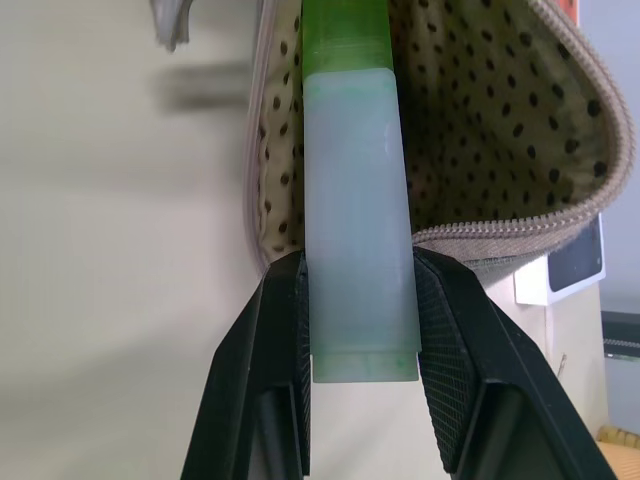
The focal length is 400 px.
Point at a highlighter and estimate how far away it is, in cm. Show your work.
Position in the image: (356, 230)
Edge pixels: (305, 193), (406, 188)
Size in pixels = sqrt((406 - 305)**2 + (193 - 188)**2) = 101 px
True size ~ 2.4 cm
Distance from the camera = focal length * true size / size in pixels = 400 * 2.4 / 101 = 9.5 cm
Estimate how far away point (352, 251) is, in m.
0.09
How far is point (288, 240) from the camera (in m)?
0.13
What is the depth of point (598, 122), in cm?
8.5
